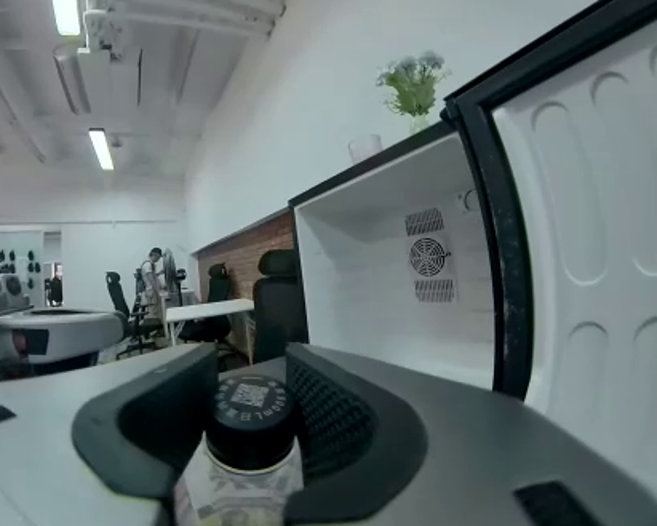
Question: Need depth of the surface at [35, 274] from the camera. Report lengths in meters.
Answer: 2.475

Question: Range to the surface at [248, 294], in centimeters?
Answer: 240.3

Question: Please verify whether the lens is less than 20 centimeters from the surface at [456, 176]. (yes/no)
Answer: No.

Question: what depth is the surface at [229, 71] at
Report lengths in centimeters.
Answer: 190.9

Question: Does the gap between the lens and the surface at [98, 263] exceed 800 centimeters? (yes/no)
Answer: No.

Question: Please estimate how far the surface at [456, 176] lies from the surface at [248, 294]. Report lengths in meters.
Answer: 2.303

